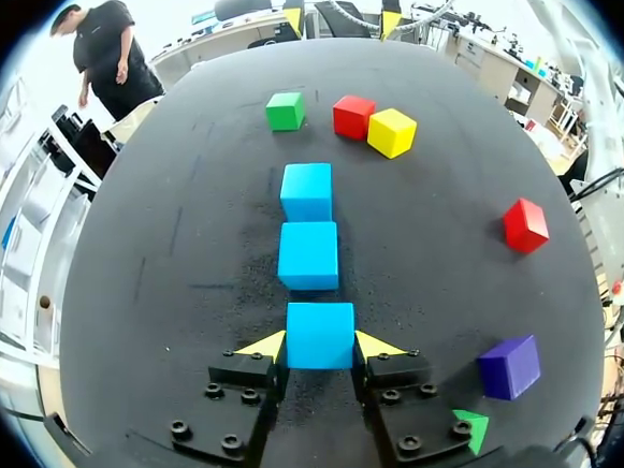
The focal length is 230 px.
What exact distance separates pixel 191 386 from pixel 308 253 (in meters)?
0.12

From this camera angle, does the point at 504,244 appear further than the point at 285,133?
No

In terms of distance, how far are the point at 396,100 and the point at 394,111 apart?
94 mm

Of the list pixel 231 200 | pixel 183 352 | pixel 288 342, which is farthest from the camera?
pixel 231 200

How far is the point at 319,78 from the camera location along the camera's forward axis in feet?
0.92

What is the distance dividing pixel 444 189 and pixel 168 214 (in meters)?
0.24

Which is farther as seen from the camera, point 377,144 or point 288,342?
point 377,144

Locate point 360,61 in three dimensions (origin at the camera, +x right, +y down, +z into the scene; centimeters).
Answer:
(8.4, -31.6, 31.7)

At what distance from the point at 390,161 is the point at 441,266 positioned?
0.10 m

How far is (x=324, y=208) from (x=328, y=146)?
87 millimetres

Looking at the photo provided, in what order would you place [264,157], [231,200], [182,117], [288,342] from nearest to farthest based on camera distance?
[288,342], [231,200], [264,157], [182,117]

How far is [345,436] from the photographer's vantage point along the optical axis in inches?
3.47

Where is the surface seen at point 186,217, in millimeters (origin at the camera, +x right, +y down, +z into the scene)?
(-108, -16, 173)

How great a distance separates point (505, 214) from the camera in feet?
0.47

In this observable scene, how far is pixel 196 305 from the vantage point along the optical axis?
0.14 meters

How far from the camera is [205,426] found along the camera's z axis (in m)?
0.04

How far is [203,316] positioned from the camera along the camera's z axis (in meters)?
0.13

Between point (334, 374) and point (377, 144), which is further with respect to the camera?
point (377, 144)

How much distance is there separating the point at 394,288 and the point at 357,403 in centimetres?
7.3

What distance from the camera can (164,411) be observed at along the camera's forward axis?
9.6 cm

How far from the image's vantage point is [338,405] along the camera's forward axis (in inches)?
3.90

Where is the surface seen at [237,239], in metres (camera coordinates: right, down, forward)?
(-0.053, 0.004, 0.156)

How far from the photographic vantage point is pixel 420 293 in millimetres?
126
